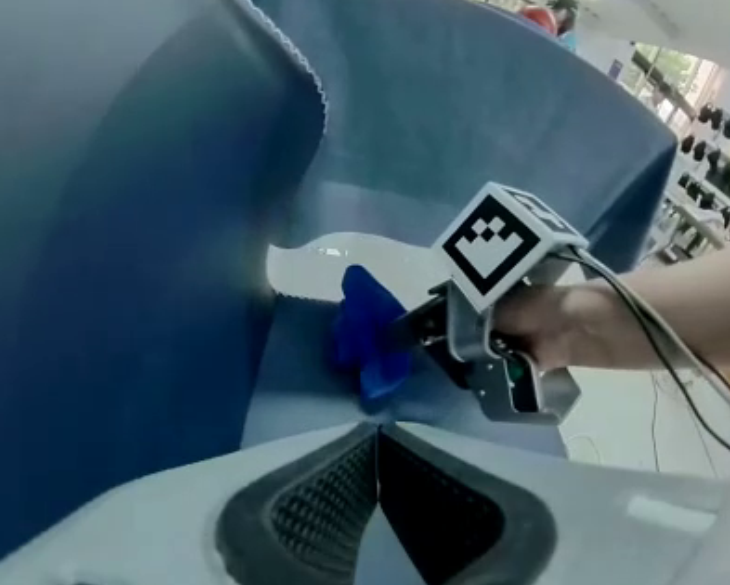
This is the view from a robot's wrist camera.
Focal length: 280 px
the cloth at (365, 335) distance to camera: 11.6 in
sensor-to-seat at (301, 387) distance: 11.1 in
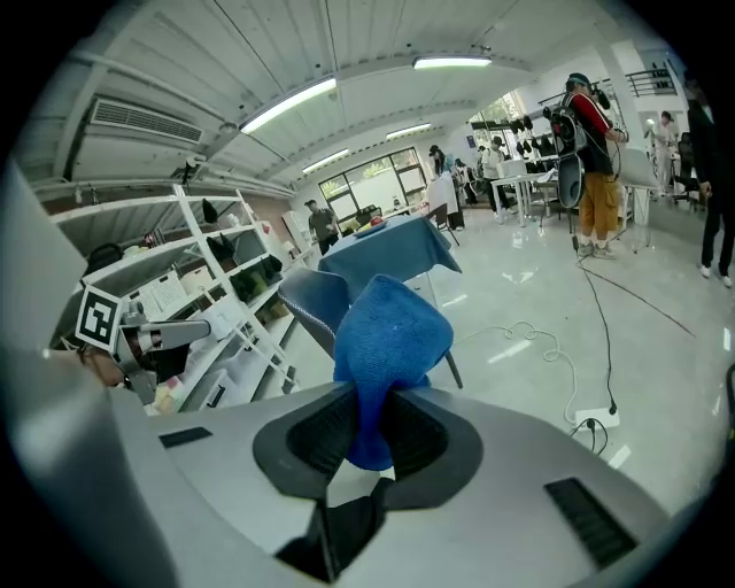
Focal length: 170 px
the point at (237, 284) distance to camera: 56.5 in
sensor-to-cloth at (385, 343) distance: 4.1 in
